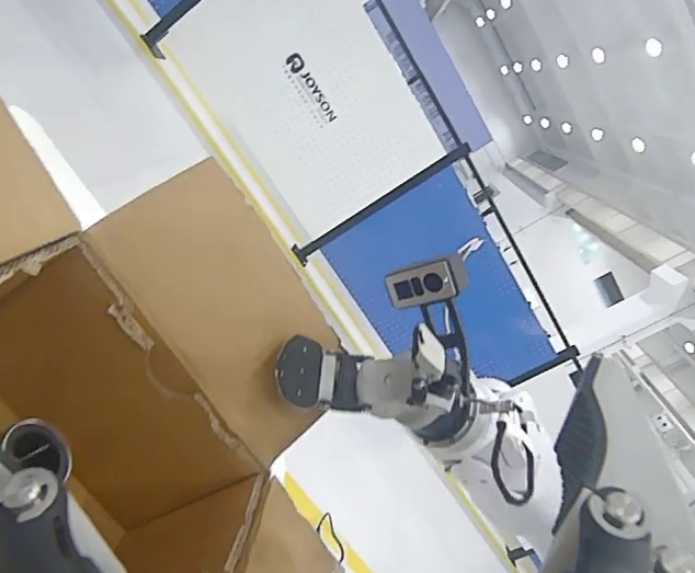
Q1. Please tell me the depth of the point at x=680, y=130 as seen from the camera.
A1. 6.46 m

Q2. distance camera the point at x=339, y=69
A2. 2.85 m

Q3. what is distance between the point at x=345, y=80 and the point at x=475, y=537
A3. 3.09 m

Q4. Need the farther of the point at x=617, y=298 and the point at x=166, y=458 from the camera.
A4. The point at x=617, y=298

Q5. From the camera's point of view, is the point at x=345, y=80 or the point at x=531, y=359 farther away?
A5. The point at x=531, y=359

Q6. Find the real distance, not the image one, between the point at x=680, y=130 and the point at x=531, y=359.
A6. 4.74 m

